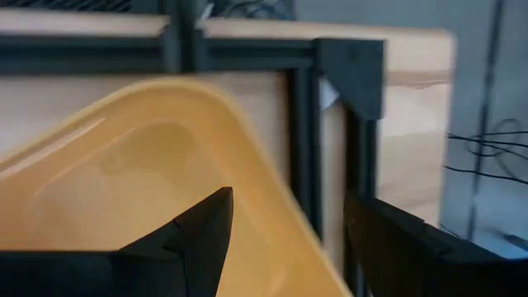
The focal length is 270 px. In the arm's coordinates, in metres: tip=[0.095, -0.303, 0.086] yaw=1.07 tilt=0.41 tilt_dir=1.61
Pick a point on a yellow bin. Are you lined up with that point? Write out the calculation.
Yellow bin: pixel (158, 145)
Spot straight below the gripper: (239, 160)
Error right in the image ≈ -0.051 m
Error up in the image ≈ 0.012 m
Image right, in the arm's axes = (cos(yaw), sin(yaw)) = (cos(1.07), sin(1.07)) = (0.480, 0.877)
Image up, in the arm's axes = (-sin(yaw), cos(yaw)) = (-0.877, 0.480)
Move = error right × image right + error up × image up = -0.051 × (0.480, 0.877) + 0.012 × (-0.877, 0.480) = (-0.035, -0.039) m
Goal = tip + move = (0.095, -0.303) + (-0.035, -0.039) = (0.060, -0.342) m
Distance to move = √((-0.035)² + (-0.039)²) = 0.052 m
Lined up (within 0.02 m)? 0.052 ≥ 0.02, so no
